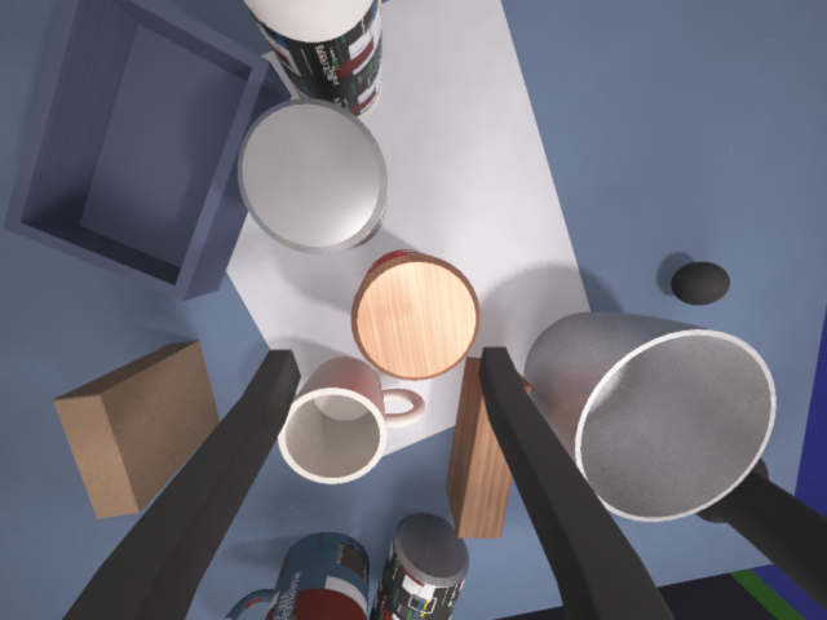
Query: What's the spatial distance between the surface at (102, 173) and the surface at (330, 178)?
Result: 20.9 centimetres.
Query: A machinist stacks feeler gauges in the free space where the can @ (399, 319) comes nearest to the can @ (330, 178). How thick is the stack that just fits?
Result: 1.7 centimetres.
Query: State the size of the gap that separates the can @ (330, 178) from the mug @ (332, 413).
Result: 9.2 centimetres.
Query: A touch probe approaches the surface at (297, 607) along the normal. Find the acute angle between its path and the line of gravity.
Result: 89°.
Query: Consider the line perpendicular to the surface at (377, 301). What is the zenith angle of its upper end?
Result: 0°.
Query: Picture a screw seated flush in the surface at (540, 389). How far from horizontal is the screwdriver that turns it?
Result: 7°.
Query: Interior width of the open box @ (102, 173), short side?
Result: 9.6 centimetres.
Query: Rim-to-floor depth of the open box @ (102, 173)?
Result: 4.1 centimetres.
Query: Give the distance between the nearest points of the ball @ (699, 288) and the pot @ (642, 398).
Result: 4.3 centimetres.
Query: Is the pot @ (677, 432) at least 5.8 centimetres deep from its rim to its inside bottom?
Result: Yes.
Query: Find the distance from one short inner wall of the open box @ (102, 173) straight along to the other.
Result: 15.0 centimetres.
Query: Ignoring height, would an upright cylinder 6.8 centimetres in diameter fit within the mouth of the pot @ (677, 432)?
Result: Yes.
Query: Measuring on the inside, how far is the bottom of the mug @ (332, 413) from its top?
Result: 7.0 centimetres.
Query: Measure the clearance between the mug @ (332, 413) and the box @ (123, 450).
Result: 8.0 centimetres.
